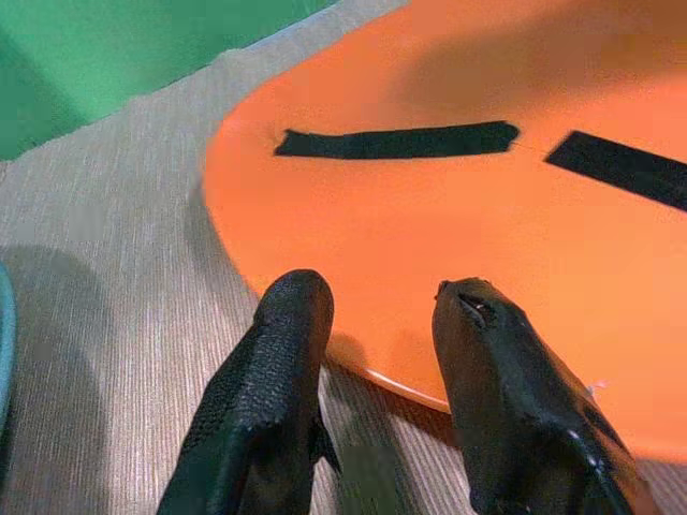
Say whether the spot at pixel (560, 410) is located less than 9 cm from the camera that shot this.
Yes
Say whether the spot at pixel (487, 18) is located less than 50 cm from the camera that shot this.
Yes
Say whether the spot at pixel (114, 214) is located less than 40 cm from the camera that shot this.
Yes
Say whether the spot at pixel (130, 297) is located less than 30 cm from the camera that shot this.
Yes
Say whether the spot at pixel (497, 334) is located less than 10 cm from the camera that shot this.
Yes
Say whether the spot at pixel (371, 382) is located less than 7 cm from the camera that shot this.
No
